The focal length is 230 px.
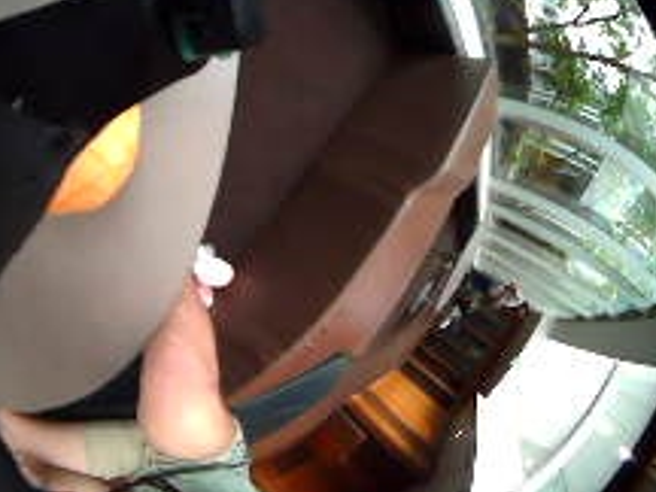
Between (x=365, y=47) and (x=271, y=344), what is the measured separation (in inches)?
43.60

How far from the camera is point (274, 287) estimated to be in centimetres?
68.9

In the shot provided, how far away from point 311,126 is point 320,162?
138 mm

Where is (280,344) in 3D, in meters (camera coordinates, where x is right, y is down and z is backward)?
(-0.120, 0.273, -0.600)

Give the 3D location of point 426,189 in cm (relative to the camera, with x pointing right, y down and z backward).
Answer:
(26.5, -14.1, -58.1)

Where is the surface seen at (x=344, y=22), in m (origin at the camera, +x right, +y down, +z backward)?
(0.101, -0.794, -0.593)

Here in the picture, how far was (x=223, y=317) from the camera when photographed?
71.0 centimetres

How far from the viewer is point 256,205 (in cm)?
77.5

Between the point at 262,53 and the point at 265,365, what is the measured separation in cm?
89.8

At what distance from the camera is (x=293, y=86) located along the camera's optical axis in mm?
627

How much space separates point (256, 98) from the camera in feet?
1.892

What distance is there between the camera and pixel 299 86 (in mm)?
638

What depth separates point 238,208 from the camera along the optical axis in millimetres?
732

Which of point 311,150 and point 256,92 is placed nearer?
point 256,92

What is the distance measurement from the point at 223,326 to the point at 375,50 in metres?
1.203

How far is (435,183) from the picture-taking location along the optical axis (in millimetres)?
590

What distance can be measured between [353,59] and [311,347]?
1004 millimetres

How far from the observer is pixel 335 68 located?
67.9 cm

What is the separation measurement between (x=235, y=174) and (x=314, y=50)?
1.663ft
